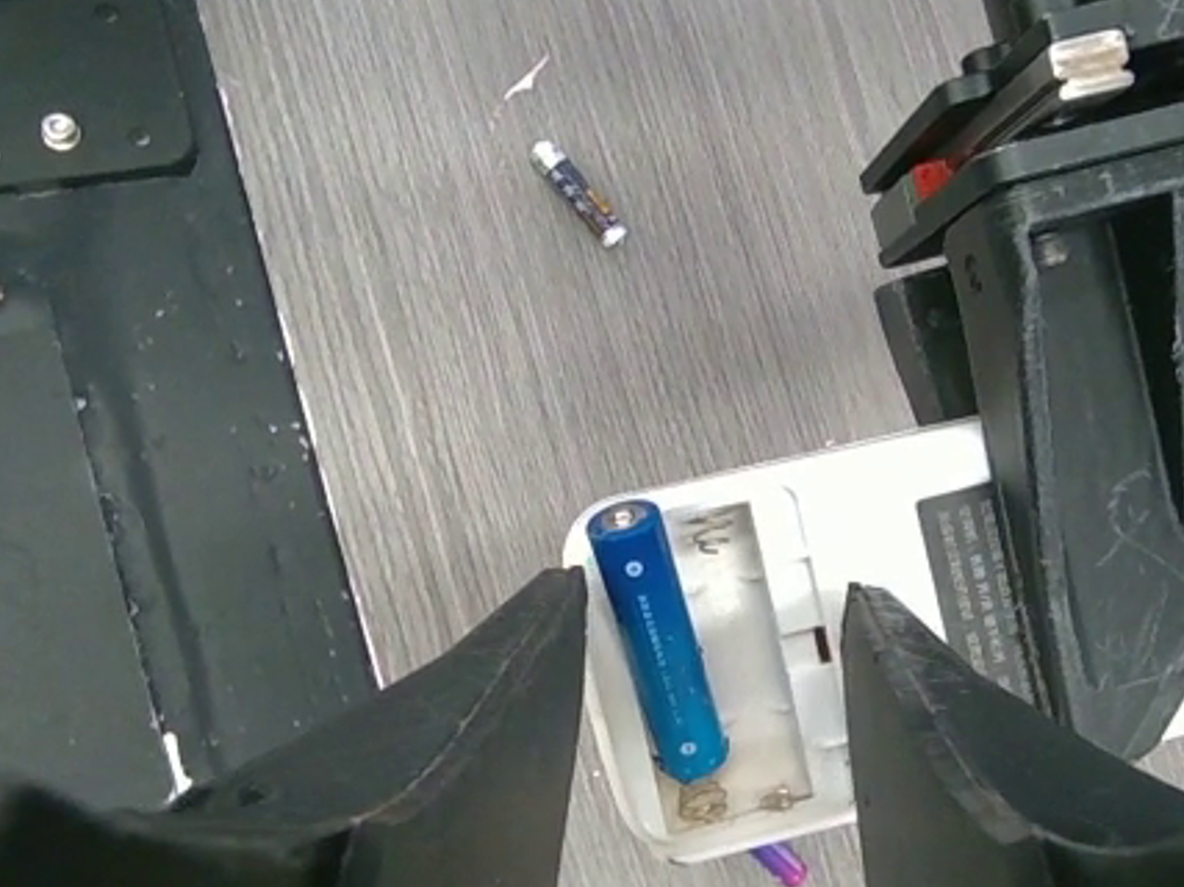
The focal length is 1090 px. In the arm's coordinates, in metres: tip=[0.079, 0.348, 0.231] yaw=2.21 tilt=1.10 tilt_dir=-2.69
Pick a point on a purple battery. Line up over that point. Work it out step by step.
Purple battery: pixel (791, 877)
Spot straight below the gripper: (695, 601)
Offset right in the image ≈ 0.101 m
Offset up in the image ≈ -0.077 m
Image right, in the arm's axes = (cos(yaw), sin(yaw)) = (cos(2.21), sin(2.21)) = (-0.597, 0.803)
Image up, in the arm's axes = (-sin(yaw), cos(yaw)) = (-0.803, -0.597)
Move = offset right × image right + offset up × image up = 0.101 × (-0.597, 0.803) + (-0.077) × (-0.803, -0.597) = (0.002, 0.127) m
New position = tip + move = (0.079, 0.348) + (0.002, 0.127) = (0.081, 0.475) m
Distance to move = √(0.002² + 0.127²) = 0.127 m
Already lined up (within 0.02 m)? 0.127 ≥ 0.02, so no
